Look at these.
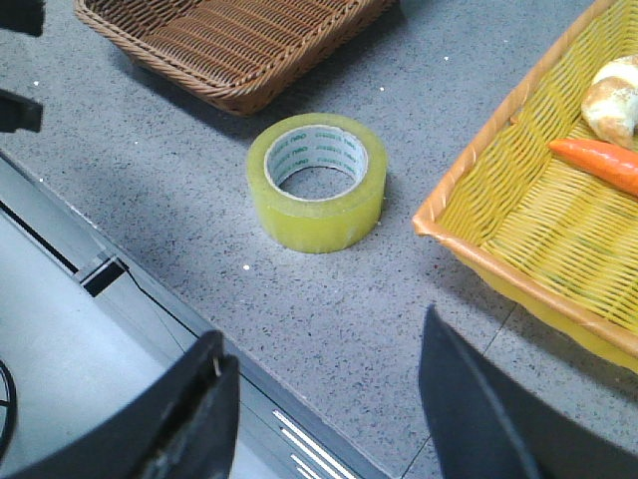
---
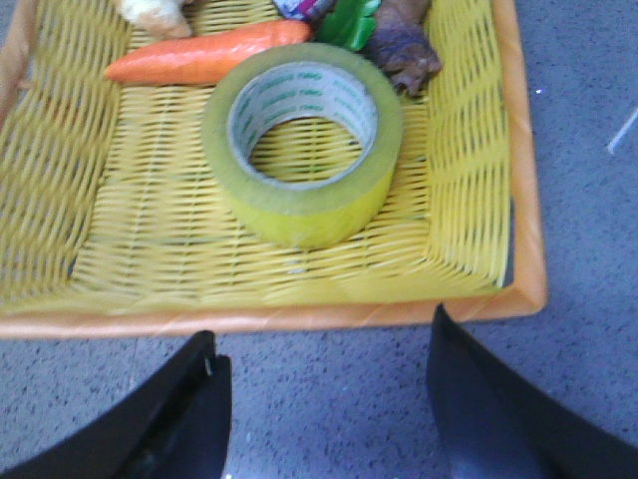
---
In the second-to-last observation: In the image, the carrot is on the right.
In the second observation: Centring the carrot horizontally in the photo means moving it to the right.
